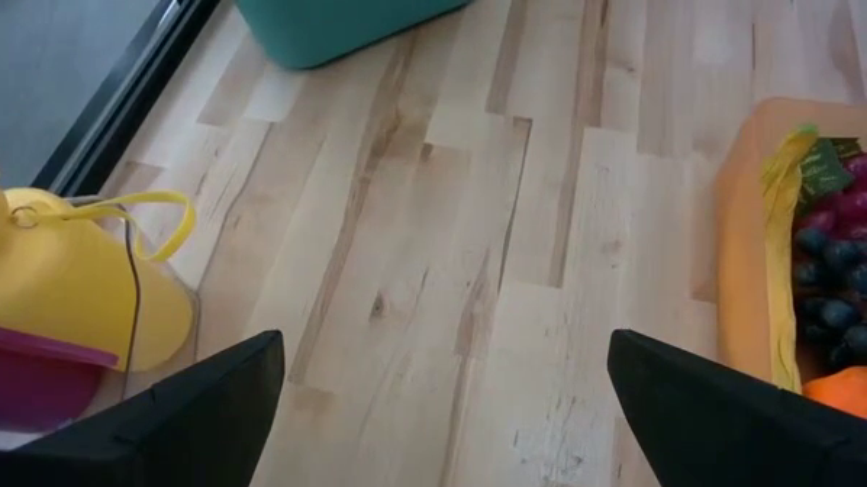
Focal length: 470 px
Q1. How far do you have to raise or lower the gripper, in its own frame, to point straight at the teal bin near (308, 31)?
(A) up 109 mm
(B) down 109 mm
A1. (A) up 109 mm

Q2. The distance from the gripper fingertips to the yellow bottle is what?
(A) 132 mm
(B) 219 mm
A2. (B) 219 mm

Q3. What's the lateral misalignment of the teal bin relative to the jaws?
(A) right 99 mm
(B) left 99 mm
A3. (B) left 99 mm

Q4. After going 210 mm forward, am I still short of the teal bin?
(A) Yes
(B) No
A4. (A) Yes

